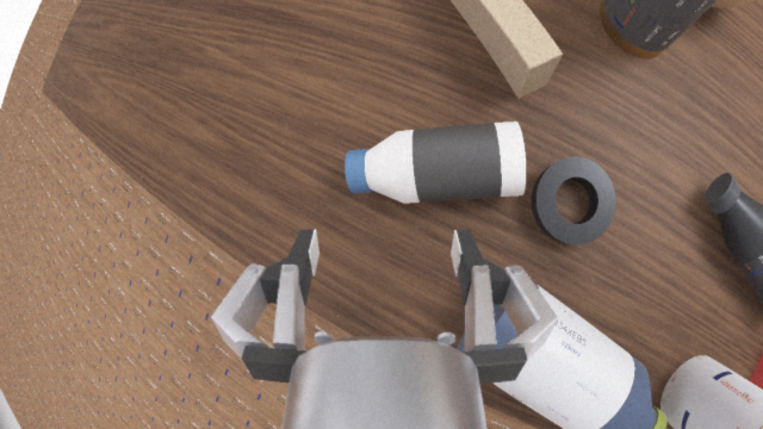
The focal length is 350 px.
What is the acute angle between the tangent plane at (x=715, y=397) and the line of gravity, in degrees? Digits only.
0
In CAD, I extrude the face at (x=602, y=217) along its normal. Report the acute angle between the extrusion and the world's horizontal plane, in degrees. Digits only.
89
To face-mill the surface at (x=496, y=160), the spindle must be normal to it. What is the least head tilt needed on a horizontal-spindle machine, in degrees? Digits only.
80
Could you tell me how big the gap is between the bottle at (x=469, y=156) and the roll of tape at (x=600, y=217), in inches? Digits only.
0.4
